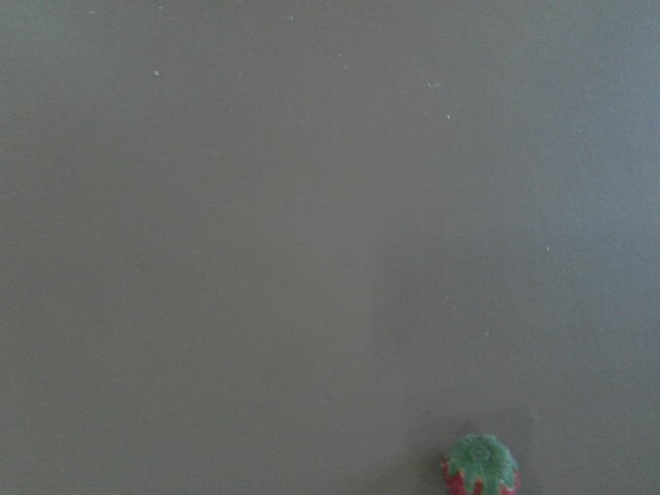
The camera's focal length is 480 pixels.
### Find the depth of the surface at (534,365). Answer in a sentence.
The camera's distance to the surface at (534,365) comes out to 0.229m.

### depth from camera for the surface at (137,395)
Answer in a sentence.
The distance from the camera to the surface at (137,395) is 0.222m.

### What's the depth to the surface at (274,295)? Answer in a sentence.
The z-distance from the camera to the surface at (274,295) is 0.231m.

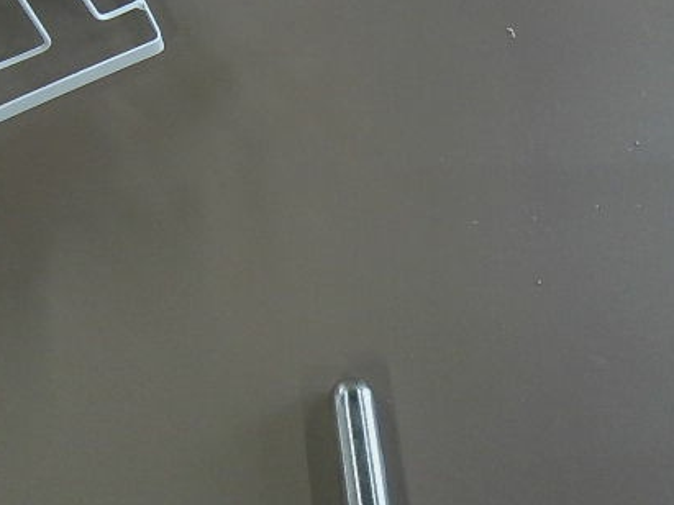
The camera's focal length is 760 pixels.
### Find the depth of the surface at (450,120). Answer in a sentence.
The camera's distance to the surface at (450,120) comes out to 0.452m.

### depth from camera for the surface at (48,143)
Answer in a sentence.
The distance from the camera to the surface at (48,143) is 0.430m.

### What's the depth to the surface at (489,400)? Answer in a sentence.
The z-distance from the camera to the surface at (489,400) is 0.420m.

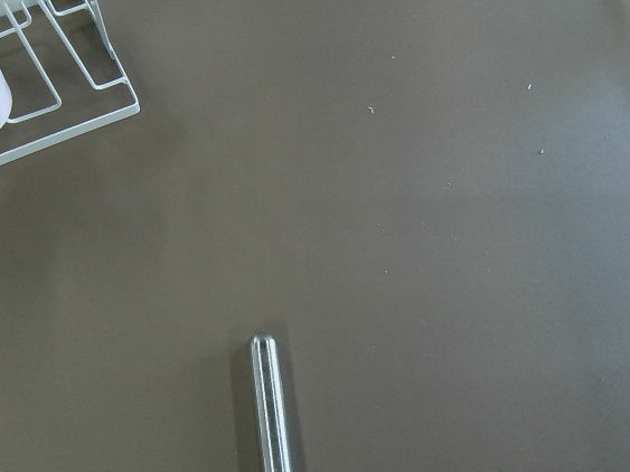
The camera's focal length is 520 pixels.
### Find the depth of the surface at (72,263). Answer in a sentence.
The camera's distance to the surface at (72,263) comes out to 0.408m.

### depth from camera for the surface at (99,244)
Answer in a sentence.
The distance from the camera to the surface at (99,244) is 0.416m.

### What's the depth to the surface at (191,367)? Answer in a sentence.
The z-distance from the camera to the surface at (191,367) is 0.407m.

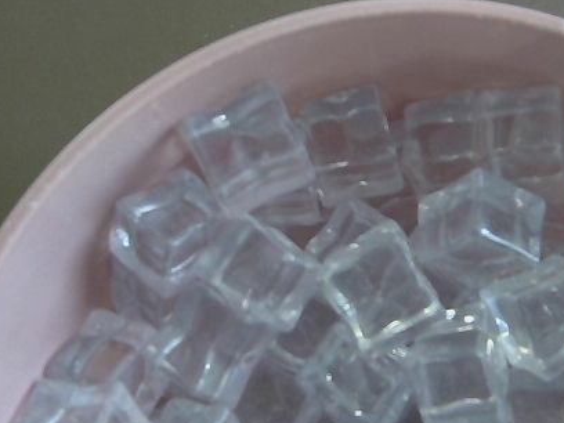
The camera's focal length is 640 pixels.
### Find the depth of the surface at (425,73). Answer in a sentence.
The camera's distance to the surface at (425,73) comes out to 0.155m.

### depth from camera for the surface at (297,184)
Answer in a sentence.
The distance from the camera to the surface at (297,184) is 0.161m.

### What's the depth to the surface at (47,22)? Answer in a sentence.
The z-distance from the camera to the surface at (47,22) is 0.227m.

